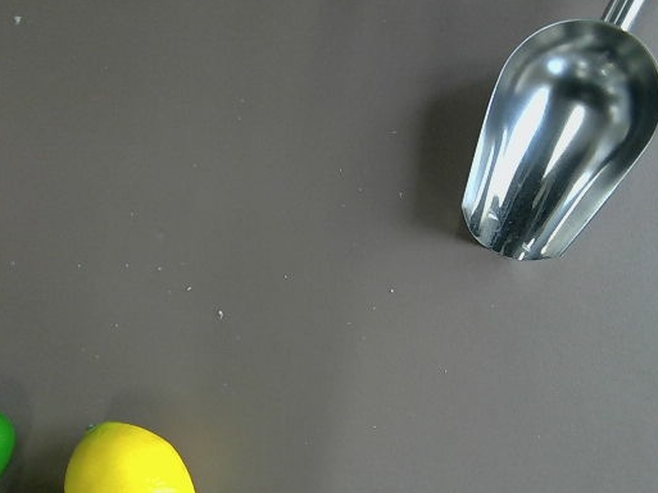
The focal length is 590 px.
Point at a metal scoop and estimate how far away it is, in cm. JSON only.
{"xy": [573, 112], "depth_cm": 36.5}
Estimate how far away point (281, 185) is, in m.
0.39
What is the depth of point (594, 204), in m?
0.36
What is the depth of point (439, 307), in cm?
38.1
